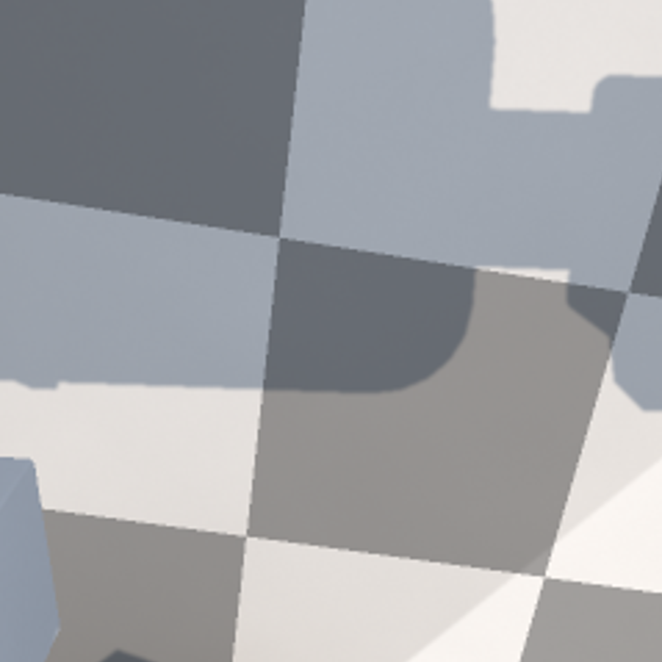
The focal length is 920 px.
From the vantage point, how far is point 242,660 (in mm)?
169

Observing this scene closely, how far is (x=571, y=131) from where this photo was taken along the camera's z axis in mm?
133

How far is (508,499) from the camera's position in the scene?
15.4cm

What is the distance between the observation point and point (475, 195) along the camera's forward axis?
13.7 cm

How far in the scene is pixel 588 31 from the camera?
0.422 feet

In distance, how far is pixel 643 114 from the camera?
0.132m

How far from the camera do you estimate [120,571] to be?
0.164 m

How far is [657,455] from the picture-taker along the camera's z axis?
15.0cm
